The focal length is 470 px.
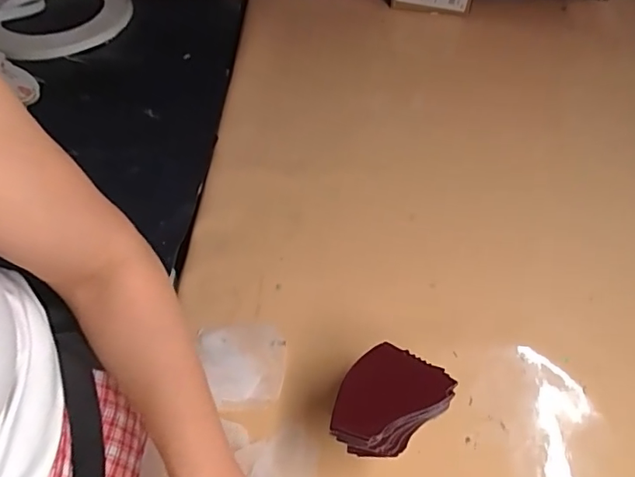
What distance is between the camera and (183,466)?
34.7 centimetres

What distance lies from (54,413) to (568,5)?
38.88 inches

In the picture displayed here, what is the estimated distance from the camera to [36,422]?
33.9 cm

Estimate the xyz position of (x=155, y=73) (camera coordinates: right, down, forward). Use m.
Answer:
(-0.261, -0.275, 0.804)

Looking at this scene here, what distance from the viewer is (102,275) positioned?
0.367m

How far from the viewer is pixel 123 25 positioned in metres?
0.881

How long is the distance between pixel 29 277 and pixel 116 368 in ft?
0.308

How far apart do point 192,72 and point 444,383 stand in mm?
633

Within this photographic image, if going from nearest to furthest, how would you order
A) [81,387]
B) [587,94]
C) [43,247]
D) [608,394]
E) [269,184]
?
1. [43,247]
2. [81,387]
3. [608,394]
4. [269,184]
5. [587,94]

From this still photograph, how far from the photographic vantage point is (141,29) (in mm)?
873

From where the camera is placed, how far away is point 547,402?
18.43 inches

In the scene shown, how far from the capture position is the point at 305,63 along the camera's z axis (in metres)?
0.879

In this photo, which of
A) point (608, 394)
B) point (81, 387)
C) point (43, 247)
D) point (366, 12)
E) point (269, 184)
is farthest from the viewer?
point (366, 12)

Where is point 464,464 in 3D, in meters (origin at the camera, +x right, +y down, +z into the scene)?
(0.144, 0.214, 0.460)

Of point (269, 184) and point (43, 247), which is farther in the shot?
point (269, 184)

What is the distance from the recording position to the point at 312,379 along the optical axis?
19.90 inches

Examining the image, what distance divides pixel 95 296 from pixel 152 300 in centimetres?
3.8

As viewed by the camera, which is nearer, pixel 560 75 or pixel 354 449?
pixel 354 449

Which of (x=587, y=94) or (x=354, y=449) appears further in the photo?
(x=587, y=94)

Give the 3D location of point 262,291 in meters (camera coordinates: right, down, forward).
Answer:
(-0.058, 0.057, 0.563)

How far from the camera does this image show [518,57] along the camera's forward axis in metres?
0.747

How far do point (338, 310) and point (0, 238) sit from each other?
13.00 inches

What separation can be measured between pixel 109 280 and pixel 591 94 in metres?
0.766
